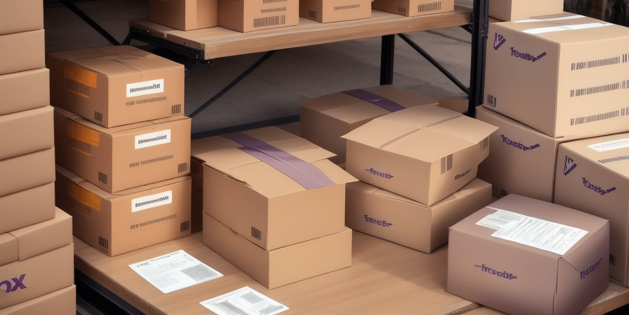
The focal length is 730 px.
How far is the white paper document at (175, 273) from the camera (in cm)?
246.3
